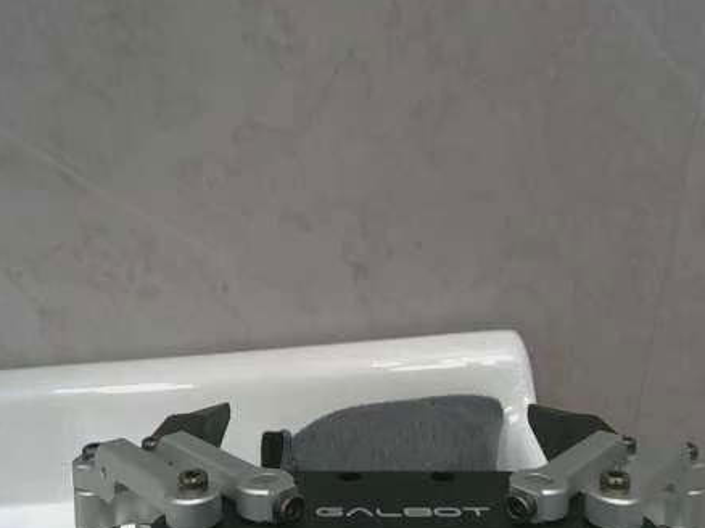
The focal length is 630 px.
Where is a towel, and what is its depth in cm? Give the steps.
Pixel: (398, 433)
Endpoints: (298, 433), (502, 433)
Apparent size = 502 - 298 = 204 px
Actual size ~ 9.4 cm
Distance from the camera = focal length * actual size / apparent size = 630 * 9.4 / 204 = 29.0 cm
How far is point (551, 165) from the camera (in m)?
0.289
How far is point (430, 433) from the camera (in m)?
0.282
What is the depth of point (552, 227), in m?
0.304
